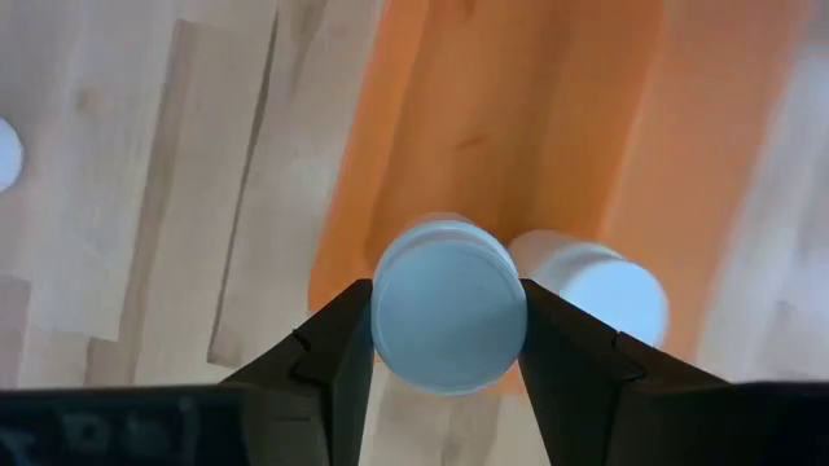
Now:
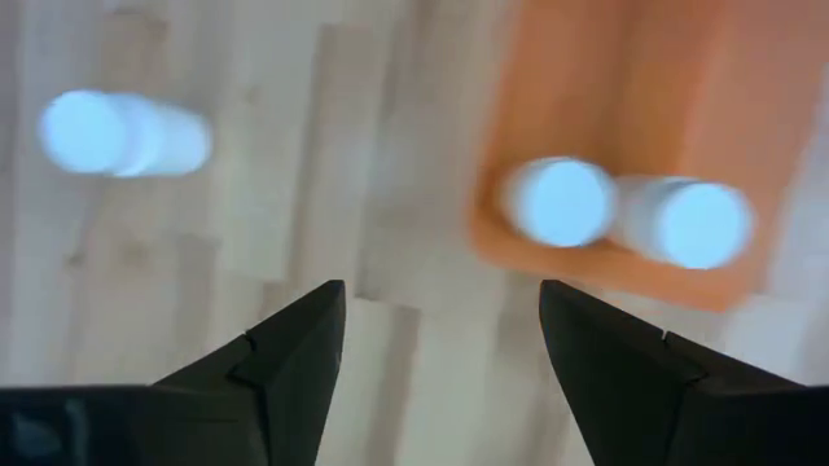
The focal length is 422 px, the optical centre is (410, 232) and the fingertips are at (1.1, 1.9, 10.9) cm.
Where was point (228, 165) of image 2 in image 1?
[47, 189]
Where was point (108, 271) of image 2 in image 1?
out of view
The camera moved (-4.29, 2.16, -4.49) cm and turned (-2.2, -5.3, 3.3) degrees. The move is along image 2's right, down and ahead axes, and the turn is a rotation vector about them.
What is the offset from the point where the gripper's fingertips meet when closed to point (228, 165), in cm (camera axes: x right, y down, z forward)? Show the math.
Same point in image 1: (47, 189)
Lens distortion: small
Corrected for the turn = (47, 189) rotated by (2.2, 5.3, -3.3) degrees = (107, 195)
Shift in x = 107 − 228 = -121 px
Pixels from centre = 107 − 410 = -303 px
Depth = (focal length × move right − pixels from centre × move ahead) ÷ shift = (422 × (-4.29) − (-303) × (-4.49)) ÷ (-121) = (-1810.38 − 1360.47) ÷ (-121) = -3170.85 ÷ (-121) = 26.2 cm
Right of the camera = (x − centre x) × depth ÷ focal length = (228 − 410) × 26.2 ÷ 422 = -11.3 cm
Down from the camera = (y − centre y) × depth ÷ focal length = (165 − 232) × 26.2 ÷ 422 = -4.2 cm
From the fingertips = (right, down, depth) − fingertips = (-11.3, -4.2, 26.2) − (1.1, 1.9, 10.9) = (-12.4, -6.1, 15.3) cm
If I closed now, would that point be between the fingertips? no
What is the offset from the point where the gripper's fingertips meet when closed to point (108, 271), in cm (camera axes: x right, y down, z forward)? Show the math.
Same point in image 1: out of view, so can't triangulate
Depth by eye ≈ 27.2 cm
Right of the camera ≈ -19.8 cm
Down from the camera ≈ 2.6 cm
From the fingertips = (right, down, depth) − fingertips = (-19.8, 2.6, 27.2) − (1.1, 1.9, 10.9) = (-20.9, 0.7, 16.3) cm
If I closed now, would that point be between the fingertips? no
